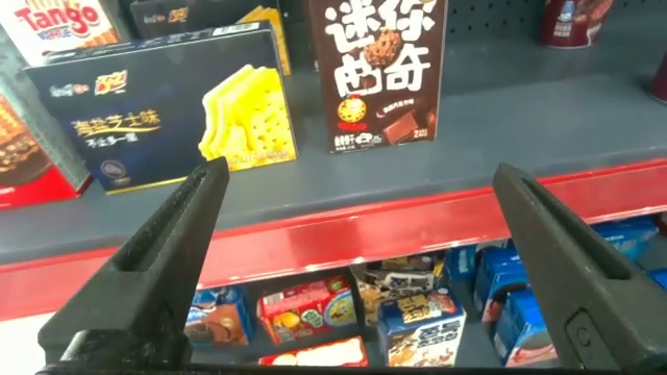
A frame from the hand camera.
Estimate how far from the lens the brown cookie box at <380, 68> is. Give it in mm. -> The camera is 252 mm from the brown cookie box at <380, 68>.
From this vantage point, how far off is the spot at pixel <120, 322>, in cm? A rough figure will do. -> 7 cm, roughly.
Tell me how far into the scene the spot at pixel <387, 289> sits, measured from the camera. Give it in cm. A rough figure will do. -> Looks like 53 cm.
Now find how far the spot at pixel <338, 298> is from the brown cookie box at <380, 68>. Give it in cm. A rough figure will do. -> It comes to 40 cm.
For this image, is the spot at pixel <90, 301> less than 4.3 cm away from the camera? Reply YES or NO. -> NO.
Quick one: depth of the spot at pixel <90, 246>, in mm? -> I'd estimate 242 mm.
